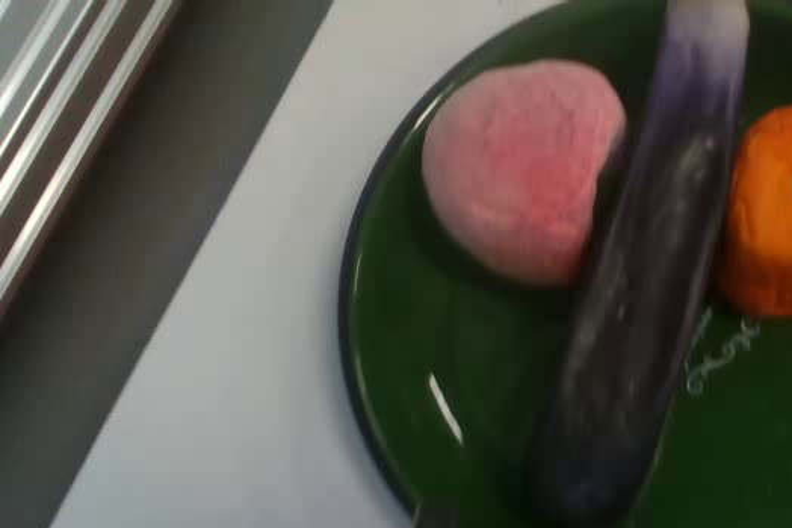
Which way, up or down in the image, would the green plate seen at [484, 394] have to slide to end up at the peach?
Up.
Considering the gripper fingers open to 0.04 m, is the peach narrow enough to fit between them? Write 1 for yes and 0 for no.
0
